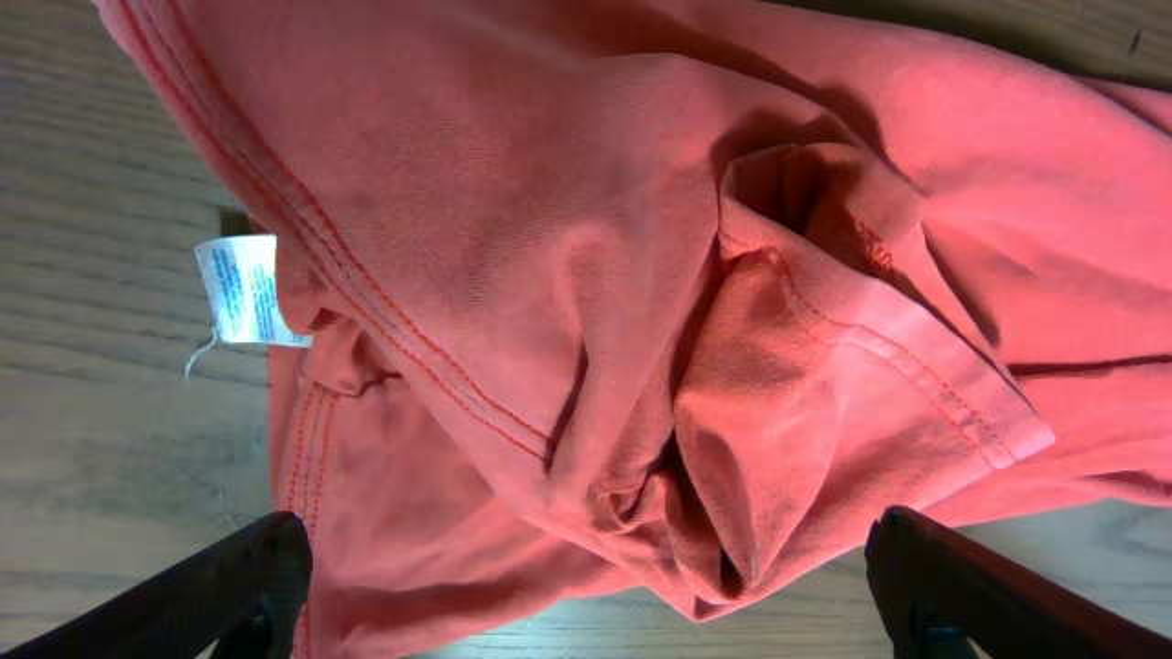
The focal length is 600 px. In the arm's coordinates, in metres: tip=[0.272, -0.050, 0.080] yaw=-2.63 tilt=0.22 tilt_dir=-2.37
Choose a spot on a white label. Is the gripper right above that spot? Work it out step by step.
White label: at (238, 259)
Where the gripper would land: (529, 348)
Error right in the picture ≈ -0.071 m
Error up in the picture ≈ 0.026 m
Picture right, in the arm's axes = (cos(yaw), sin(yaw)) = (cos(-2.63), sin(-2.63)) = (-0.872, -0.490)
Picture up, in the arm's axes = (-sin(yaw), cos(yaw)) = (0.490, -0.872)
Move = error right * picture right + error up * picture up = -0.071 * (-0.872, -0.490) + 0.026 * (0.490, -0.872) = (0.075, 0.012) m
New position = tip + move = (0.272, -0.050) + (0.075, 0.012) = (0.347, -0.038) m
Length of the move = sqrt(0.075^2 + 0.012^2) = 0.076 m
Lined up (within 0.02 m)? 0.076 >= 0.02, so no
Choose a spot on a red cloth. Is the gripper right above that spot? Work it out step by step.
Red cloth: at (722, 262)
Where the gripper would land: (529, 348)
Error right in the picture ≈ 0.057 m
Error up in the picture ≈ 0.020 m
Picture right, in the arm's axes = (cos(yaw), sin(yaw)) = (cos(-2.63), sin(-2.63)) = (-0.872, -0.490)
Picture up, in the arm's axes = (-sin(yaw), cos(yaw)) = (0.490, -0.872)
Move = error right * picture right + error up * picture up = 0.057 * (-0.872, -0.490) + 0.020 * (0.490, -0.872) = (-0.040, -0.045) m
New position = tip + move = (0.272, -0.050) + (-0.040, -0.045) = (0.232, -0.095) m
Length of the move = sqrt((-0.040)^2 + (-0.045)^2) = 0.060 m
Lined up (within 0.02 m)? 0.060 >= 0.02, so no
